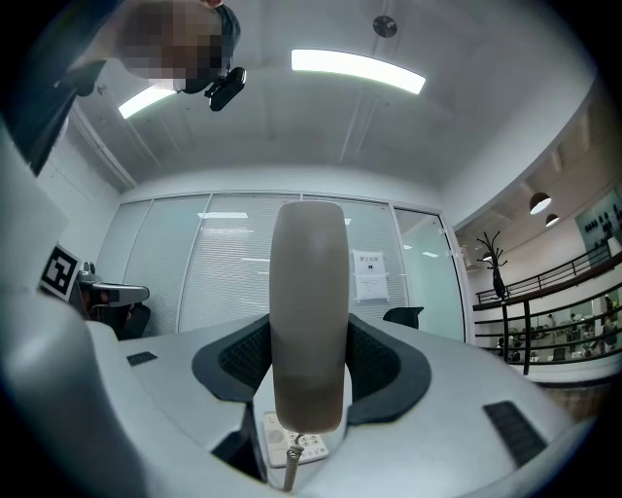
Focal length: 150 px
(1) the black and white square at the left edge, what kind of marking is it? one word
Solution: Fiducial
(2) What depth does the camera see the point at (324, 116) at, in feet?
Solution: That's 5.5 ft.
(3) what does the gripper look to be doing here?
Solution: It seems to be handling a desk phone's handset, either picking it up or putting it back.
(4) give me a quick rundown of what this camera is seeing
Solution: Fisheye view of a bright white office with a pale desk and a light-colored handset held up close between dark gripper fingers. Behind it are glass partitions with blinds, and a person leans in at the upper left with their face blurred. On the right, the space opens out to dark railings and hanging lamps.
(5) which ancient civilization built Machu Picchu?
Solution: The Inca built Machu Picchu in the 15th century.
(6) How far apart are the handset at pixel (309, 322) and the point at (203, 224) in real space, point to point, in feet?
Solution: approx 5.7 ft
